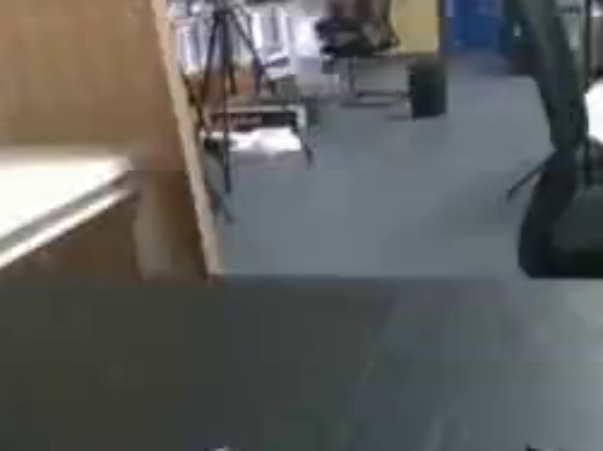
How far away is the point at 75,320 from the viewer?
63.7 centimetres

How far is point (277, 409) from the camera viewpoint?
46.2 cm

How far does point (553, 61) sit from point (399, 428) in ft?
4.144

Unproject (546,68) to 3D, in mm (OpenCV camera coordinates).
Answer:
(479, -305, 1523)

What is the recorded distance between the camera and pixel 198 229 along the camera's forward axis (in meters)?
1.235

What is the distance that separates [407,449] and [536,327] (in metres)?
0.158

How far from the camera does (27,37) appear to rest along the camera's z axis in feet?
5.041

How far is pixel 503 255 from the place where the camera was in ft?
9.271

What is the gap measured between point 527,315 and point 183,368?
0.784ft

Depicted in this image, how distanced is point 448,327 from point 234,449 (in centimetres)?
18.2

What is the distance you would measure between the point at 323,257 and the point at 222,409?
2.535 meters

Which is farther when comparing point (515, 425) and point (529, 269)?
point (529, 269)

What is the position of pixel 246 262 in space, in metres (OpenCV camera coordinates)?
(-0.210, 0.148, 3.061)

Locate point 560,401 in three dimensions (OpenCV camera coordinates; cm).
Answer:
(14.6, 9.9, 42.6)

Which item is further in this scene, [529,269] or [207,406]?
[529,269]

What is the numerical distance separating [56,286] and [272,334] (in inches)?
10.14

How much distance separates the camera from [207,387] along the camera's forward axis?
50.0 cm

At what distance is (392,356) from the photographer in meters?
0.505

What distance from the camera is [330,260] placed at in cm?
296.8

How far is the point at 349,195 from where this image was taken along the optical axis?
146.96 inches

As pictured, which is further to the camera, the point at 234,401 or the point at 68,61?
the point at 68,61
